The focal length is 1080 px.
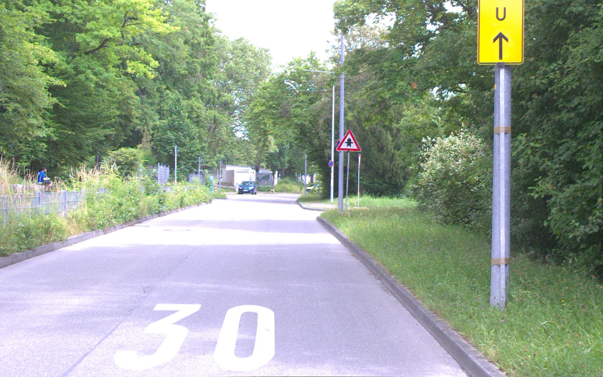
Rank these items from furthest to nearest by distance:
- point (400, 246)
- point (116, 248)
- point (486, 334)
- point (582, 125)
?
point (116, 248) > point (400, 246) > point (582, 125) > point (486, 334)

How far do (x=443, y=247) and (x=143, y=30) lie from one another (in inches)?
1469

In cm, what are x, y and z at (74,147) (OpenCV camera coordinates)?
(-1102, -180, 5279)

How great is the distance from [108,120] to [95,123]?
2.27ft

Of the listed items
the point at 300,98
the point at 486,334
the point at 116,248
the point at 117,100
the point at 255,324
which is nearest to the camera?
the point at 486,334

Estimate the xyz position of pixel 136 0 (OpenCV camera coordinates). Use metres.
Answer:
(-7.49, -8.41, 49.43)

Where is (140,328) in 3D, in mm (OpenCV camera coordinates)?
(-1520, 1362, 10263)

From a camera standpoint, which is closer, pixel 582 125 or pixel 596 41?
pixel 596 41

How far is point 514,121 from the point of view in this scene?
47.8 ft

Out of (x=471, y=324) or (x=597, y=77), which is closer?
(x=471, y=324)

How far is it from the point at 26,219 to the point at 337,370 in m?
11.2

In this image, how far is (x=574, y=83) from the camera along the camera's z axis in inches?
459

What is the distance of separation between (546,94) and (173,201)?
25482mm

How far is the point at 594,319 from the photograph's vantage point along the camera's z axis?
28.2 feet

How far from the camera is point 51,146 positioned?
162ft

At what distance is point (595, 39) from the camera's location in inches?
428

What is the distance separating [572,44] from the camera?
12.8 m

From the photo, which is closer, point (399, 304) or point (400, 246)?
point (399, 304)

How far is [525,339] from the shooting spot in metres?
8.10

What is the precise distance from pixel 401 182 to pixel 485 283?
58.6m

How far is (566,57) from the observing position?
12.2 meters

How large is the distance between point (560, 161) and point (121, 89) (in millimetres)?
39435

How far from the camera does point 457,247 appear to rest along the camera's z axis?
55.1ft
